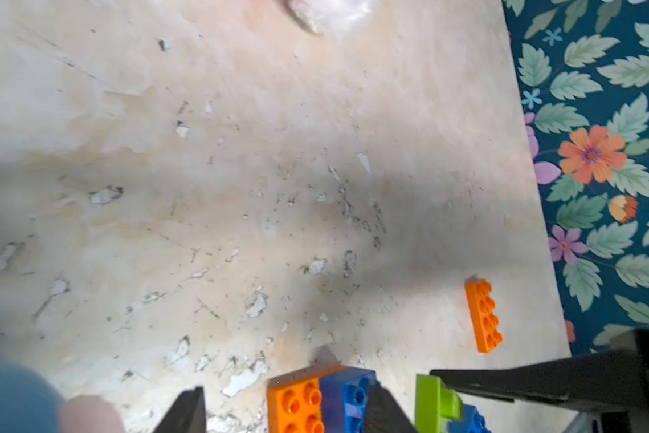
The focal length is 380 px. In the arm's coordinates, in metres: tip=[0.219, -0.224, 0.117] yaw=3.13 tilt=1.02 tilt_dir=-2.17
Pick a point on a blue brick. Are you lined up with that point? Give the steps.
Blue brick: pixel (345, 386)
Going straight down, the gripper lands at: (290, 407)
Offset right in the image ≈ 0.112 m
Offset up in the image ≈ -0.013 m (as if seen from straight overhead; perspective puts the point's pixel above the landing spot)
Image right, in the arm's axes = (cos(yaw), sin(yaw)) = (cos(3.13), sin(3.13)) = (-1.000, 0.012)
Image up, in the arm's axes = (-sin(yaw), cos(yaw)) = (-0.012, -1.000)
Move = offset right × image right + offset up × image up = 0.112 × (-1.000, 0.012) + (-0.013) × (-0.012, -1.000) = (-0.112, 0.014) m
Target = tip + move = (0.219, -0.224) + (-0.112, 0.014) = (0.107, -0.210) m
Distance to move = √((-0.112)² + 0.014²) = 0.113 m
Lined up (within 0.02 m)? 0.113 ≥ 0.02, so no
